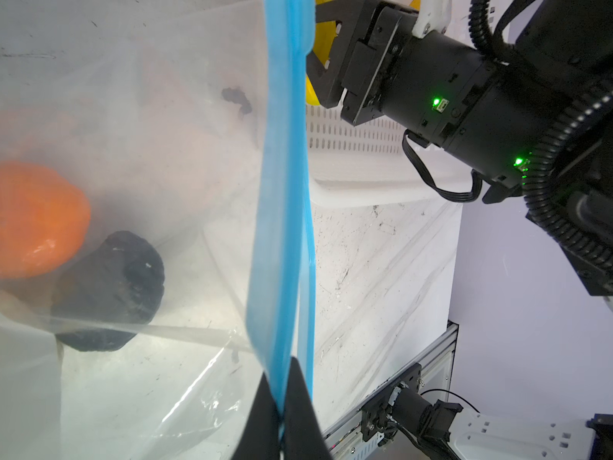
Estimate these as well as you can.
**Question:** What's the range from the camera to the spot at x=93, y=331, in inches? Tell me briefly.
**Answer:** The camera sees the spot at x=93, y=331 at a depth of 7 inches.

**Question:** What's the range from the camera to the spot at x=101, y=41, in inches? Tell me briefly.
**Answer:** The camera sees the spot at x=101, y=41 at a depth of 6 inches.

**Question:** What's the range from the camera to the orange ball seen at x=13, y=219, in inches? Tell me briefly.
**Answer:** The camera sees the orange ball seen at x=13, y=219 at a depth of 6 inches.

**Question:** What's the range from the camera to the spot at x=97, y=239, in inches? Tell me briefly.
**Answer:** The camera sees the spot at x=97, y=239 at a depth of 7 inches.

**Question:** What's the range from the camera to the spot at x=587, y=394, in inches? Tell me briefly.
**Answer:** The camera sees the spot at x=587, y=394 at a depth of 23 inches.

**Question:** What's the range from the camera to the spot at x=192, y=143, in inches? Tell me briefly.
**Answer:** The camera sees the spot at x=192, y=143 at a depth of 8 inches.

**Question:** How far into the scene is the spot at x=537, y=290, counting from the camera, in inches? Tell me briefly.
**Answer:** The distance between the lens and the spot at x=537, y=290 is 24 inches.

